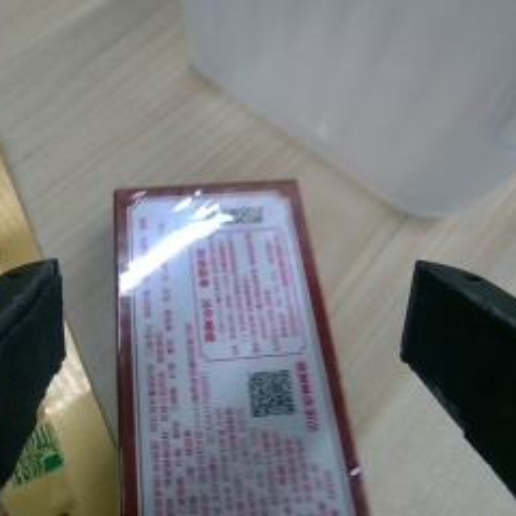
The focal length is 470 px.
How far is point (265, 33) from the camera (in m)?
0.150
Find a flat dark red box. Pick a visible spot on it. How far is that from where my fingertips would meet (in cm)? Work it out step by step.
Where the fingertips would meet: pixel (233, 289), depth ≈ 11.4 cm
Flat dark red box: pixel (233, 355), depth ≈ 12.5 cm
Ahead = object depth − fingertip depth = 12.5 − 11.4 = 1.1 cm
Right of the fingertips ≈ 0.1 cm
Down from the fingertips ≈ 1.9 cm
Straight-line distance = √(ahead² + right² + down²) = √(1.1² + 0.1² + 1.9²) = 2.2 cm
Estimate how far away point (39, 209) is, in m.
0.171
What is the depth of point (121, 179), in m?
0.177
